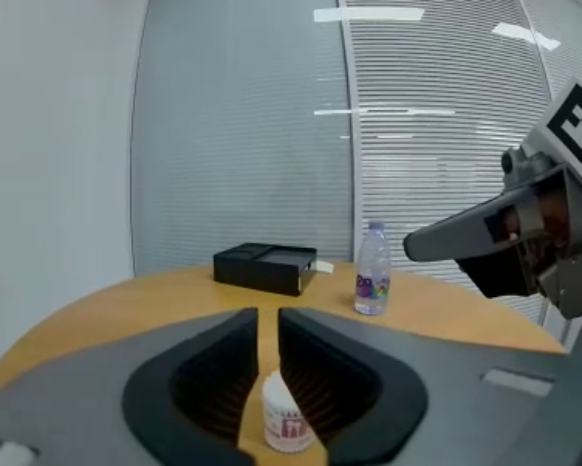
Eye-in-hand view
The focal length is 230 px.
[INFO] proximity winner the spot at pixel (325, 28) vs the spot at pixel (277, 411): The spot at pixel (277, 411).
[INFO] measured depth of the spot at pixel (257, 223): 39 inches.
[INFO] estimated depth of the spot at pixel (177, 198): 40 inches.
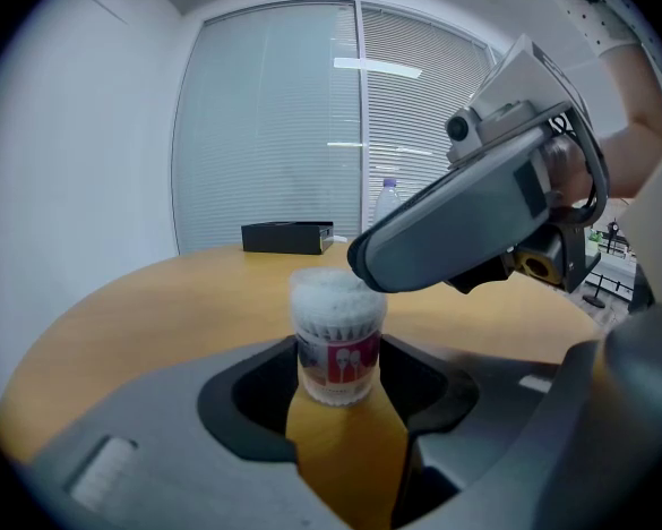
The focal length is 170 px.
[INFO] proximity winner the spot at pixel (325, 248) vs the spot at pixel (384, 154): The spot at pixel (325, 248).
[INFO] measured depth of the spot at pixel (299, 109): 26 inches.
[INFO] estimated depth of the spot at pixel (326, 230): 21 inches.
